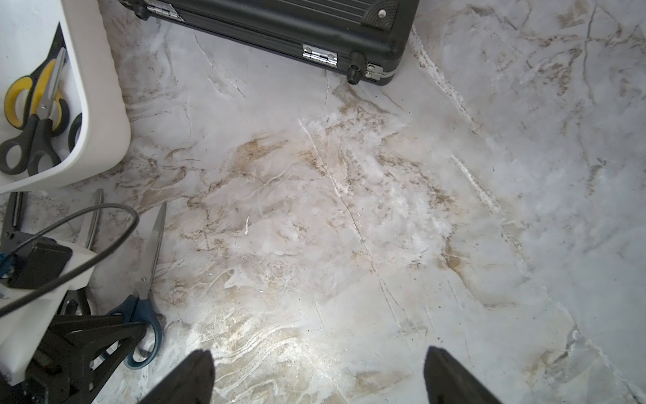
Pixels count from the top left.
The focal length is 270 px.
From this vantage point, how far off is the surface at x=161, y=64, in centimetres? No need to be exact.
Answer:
29 centimetres.
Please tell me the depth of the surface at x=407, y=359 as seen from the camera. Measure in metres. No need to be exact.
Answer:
0.27 metres.
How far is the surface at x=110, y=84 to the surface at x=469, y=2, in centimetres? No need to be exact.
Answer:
37 centimetres.
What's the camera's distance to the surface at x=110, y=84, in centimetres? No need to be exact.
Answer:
27 centimetres.
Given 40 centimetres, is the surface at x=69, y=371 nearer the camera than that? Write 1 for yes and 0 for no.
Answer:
1
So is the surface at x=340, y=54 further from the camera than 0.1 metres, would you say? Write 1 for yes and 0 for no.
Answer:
1
